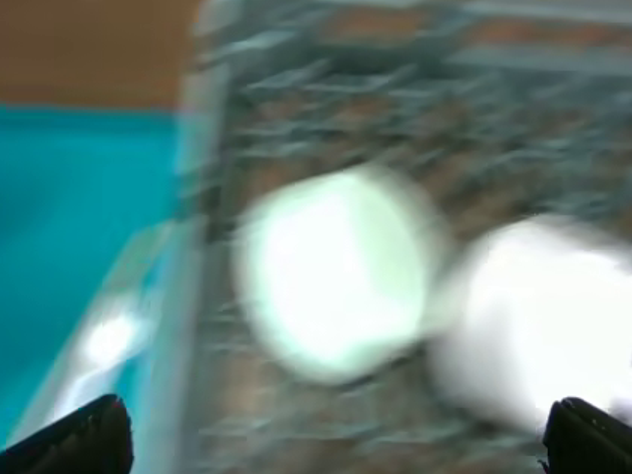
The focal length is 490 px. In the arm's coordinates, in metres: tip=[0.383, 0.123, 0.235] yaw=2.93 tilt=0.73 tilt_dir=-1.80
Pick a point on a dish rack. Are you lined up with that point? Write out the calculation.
Dish rack: at (575, 103)
Where the gripper would land if it went straight down: (331, 404)
Gap right in the picture ≈ 0.176 m
Gap up in the picture ≈ 0.213 m
Picture right, in the arm's axes = (cos(yaw), sin(yaw)) = (cos(2.93), sin(2.93)) = (-0.978, 0.210)
Picture up, in the arm's axes = (-sin(yaw), cos(yaw)) = (-0.210, -0.978)
Move = gap right × picture right + gap up × picture up = 0.176 × (-0.978, 0.210) + 0.213 × (-0.210, -0.978) = (-0.217, -0.171) m
New position = tip + move = (0.383, 0.123) + (-0.217, -0.171) = (0.166, -0.048) m
Distance to move = √((-0.217)² + (-0.171)²) = 0.276 m
Lined up (within 0.02 m)? 0.276 ≥ 0.02, so no
